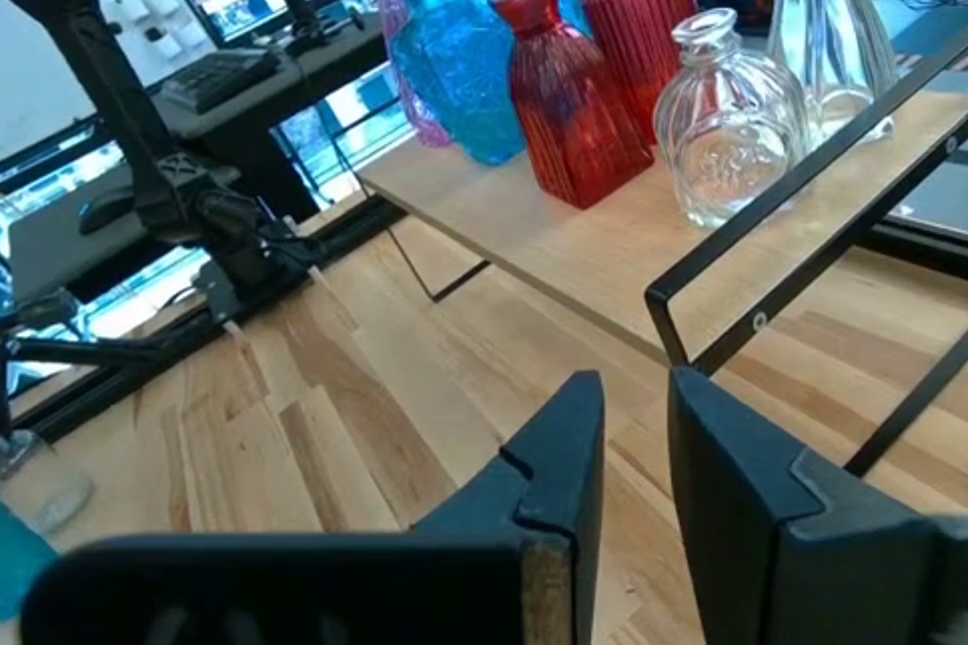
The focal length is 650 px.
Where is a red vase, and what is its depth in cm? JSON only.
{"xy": [588, 153], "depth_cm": 33.9}
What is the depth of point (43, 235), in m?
1.16
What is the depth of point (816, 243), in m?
0.26
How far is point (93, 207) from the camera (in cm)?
109.7
